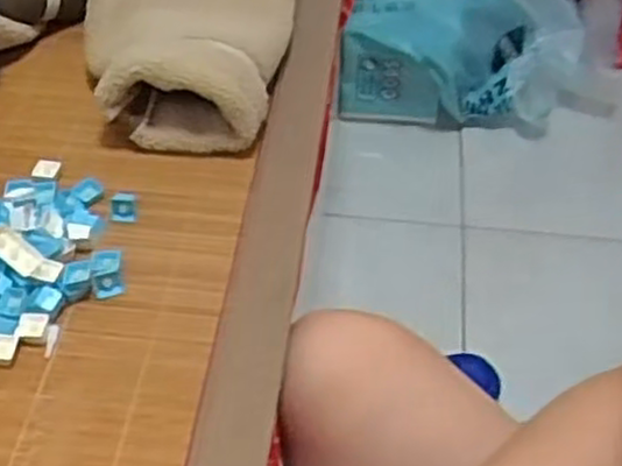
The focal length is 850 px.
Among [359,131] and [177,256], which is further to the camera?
[359,131]

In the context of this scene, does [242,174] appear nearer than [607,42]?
Yes

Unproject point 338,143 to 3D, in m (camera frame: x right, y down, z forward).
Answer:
(0.047, -0.154, 1.478)

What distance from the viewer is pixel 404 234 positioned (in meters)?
1.31

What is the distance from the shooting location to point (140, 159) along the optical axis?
67.7 centimetres

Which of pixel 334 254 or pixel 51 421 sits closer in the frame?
pixel 51 421

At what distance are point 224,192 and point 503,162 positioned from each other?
850mm

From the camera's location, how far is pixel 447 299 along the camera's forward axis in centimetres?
127.7

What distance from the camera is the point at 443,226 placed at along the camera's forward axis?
1.31 m

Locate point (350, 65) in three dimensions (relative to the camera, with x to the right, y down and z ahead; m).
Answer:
(0.064, -0.273, 1.396)

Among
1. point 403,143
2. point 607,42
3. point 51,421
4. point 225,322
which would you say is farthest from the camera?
point 607,42

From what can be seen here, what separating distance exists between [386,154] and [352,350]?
908 millimetres

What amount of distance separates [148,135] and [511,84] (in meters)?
0.95

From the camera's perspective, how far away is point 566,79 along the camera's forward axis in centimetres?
150.9

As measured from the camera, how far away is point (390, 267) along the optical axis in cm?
129.5

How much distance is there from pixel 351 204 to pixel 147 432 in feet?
2.89

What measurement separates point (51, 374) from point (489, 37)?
113.4 centimetres

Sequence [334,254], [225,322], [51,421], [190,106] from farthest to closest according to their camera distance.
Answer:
[334,254] → [190,106] → [225,322] → [51,421]

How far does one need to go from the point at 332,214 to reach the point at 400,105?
250 millimetres

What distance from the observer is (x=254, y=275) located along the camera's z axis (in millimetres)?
599

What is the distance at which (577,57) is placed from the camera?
5.104ft

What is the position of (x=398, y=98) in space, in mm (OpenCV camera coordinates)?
(148, -226, 1436)

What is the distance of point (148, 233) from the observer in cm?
61.8
